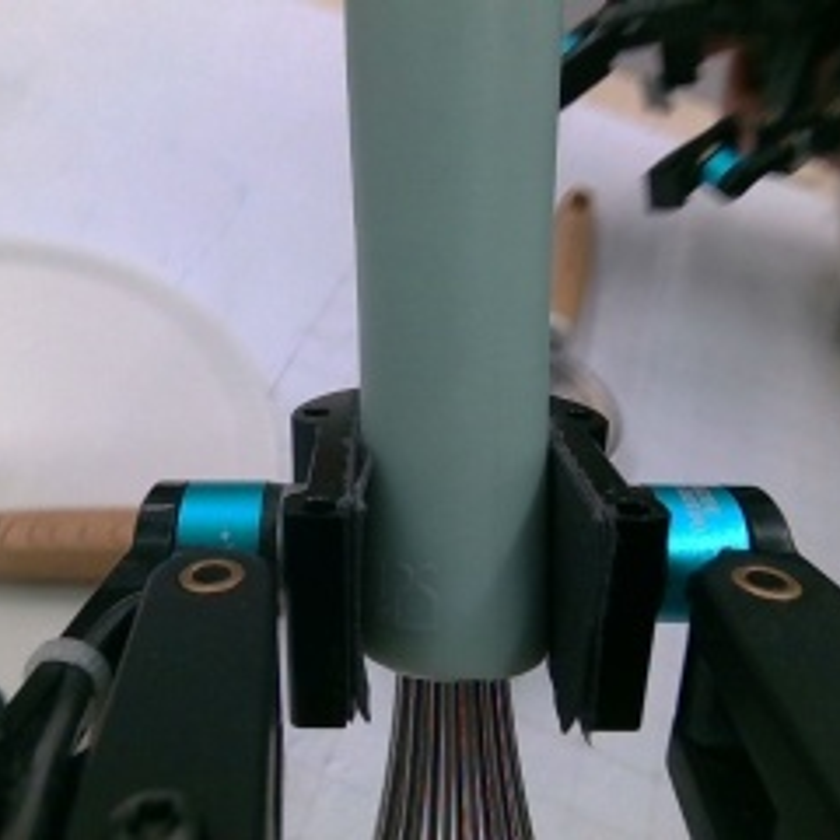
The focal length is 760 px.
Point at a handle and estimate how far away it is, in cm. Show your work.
Pixel: (29, 547)
Edges: (10, 512), (10, 579)
Apparent size = 579 - 512 = 67 px
Real size ≈ 1.9 cm
Depth = focal length · real size / apparent size = 760 · 1.9 / 67 = 21.6 cm
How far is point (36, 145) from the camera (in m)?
0.357
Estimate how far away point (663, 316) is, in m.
0.368
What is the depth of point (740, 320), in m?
0.379
